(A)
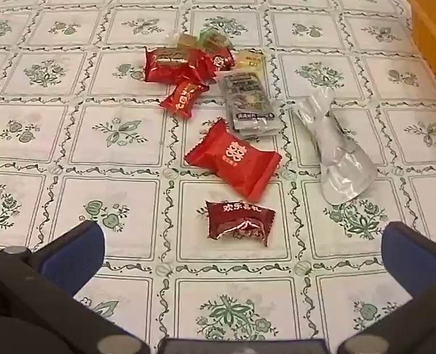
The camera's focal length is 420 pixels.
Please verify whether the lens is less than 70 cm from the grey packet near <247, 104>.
yes
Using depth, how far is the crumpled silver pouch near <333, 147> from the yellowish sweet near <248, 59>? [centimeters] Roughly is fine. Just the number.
15
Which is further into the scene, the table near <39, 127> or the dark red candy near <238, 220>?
table
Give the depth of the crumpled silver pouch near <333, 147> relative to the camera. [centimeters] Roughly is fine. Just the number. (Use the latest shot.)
36
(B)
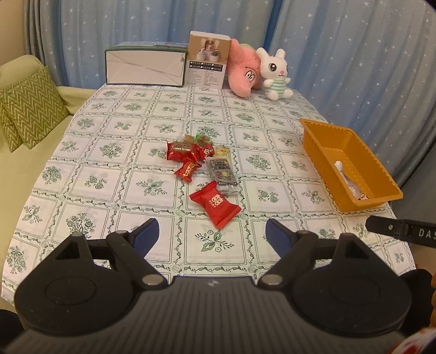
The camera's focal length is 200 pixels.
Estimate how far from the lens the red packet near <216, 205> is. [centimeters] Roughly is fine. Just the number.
30
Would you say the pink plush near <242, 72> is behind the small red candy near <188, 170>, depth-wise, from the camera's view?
yes
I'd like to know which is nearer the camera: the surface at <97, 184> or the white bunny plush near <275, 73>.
surface at <97, 184>
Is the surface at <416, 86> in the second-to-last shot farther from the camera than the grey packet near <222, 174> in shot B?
yes
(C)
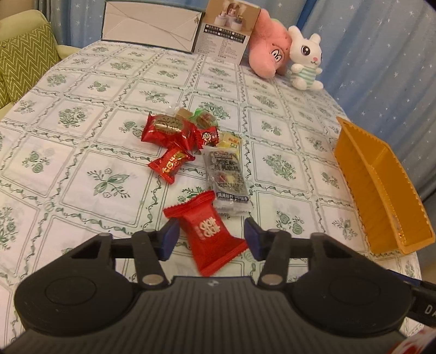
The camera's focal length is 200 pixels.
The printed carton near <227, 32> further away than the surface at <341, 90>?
no
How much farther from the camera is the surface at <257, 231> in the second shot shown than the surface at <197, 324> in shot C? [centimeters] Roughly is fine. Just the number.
26
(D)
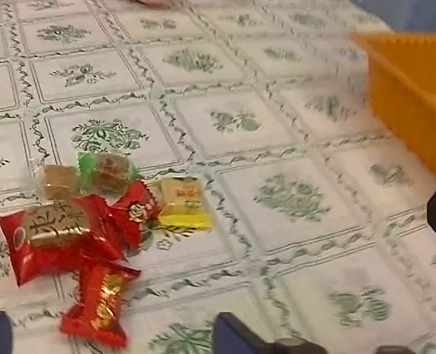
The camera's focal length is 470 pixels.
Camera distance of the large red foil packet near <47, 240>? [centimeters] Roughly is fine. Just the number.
22
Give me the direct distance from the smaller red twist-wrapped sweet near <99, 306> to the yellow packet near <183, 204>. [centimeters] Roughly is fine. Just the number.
9
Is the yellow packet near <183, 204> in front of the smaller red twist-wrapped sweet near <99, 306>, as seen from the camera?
no
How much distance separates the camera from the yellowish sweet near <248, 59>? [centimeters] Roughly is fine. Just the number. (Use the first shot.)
44
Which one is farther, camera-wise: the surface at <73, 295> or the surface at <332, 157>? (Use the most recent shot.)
surface at <332, 157>
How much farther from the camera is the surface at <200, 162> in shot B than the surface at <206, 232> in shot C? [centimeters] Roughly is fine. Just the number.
23
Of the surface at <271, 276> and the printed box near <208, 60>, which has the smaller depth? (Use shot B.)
surface at <271, 276>
